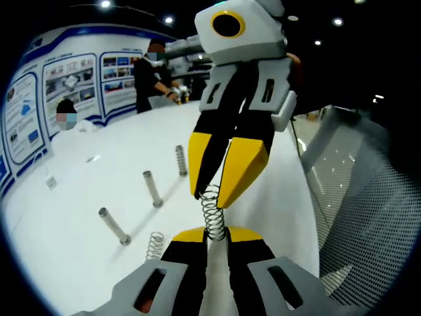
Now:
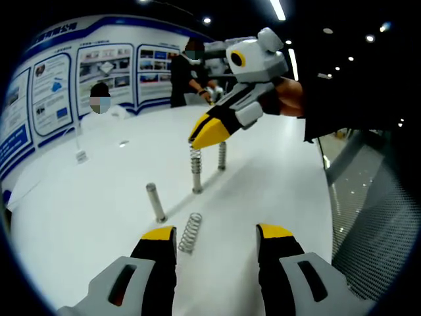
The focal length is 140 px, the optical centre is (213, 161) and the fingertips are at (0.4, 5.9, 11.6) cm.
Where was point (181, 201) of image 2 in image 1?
[143, 218]
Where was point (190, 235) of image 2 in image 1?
[153, 257]
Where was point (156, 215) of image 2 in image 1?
[119, 238]
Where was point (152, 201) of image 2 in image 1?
[109, 226]
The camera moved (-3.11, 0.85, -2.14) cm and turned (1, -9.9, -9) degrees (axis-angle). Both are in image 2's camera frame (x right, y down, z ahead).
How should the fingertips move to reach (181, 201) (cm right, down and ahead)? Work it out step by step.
Same point in image 1: (143, 218)
Lens distortion: too large to triangulate
Depth by eye ≈ 20.2 cm
Right of the camera ≈ -4.9 cm
Down from the camera ≈ 6.1 cm
From the fingertips = (right, down, depth) - fingertips = (-4.9, 6.1, 20.2) - (0.4, 5.9, 11.6) = (-5.3, 0.2, 8.6) cm
Would the fingertips close on that exact spot? no
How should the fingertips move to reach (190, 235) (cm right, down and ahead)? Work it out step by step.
Same point in image 1: (153, 257)
Lens distortion: too large to triangulate
Depth by eye ≈ 14.4 cm
Right of the camera ≈ -2.6 cm
Down from the camera ≈ 8.6 cm
From the fingertips = (right, down, depth) - fingertips = (-2.6, 8.6, 14.4) - (0.4, 5.9, 11.6) = (-3.0, 2.7, 2.8) cm
Would the fingertips close on that exact spot? no
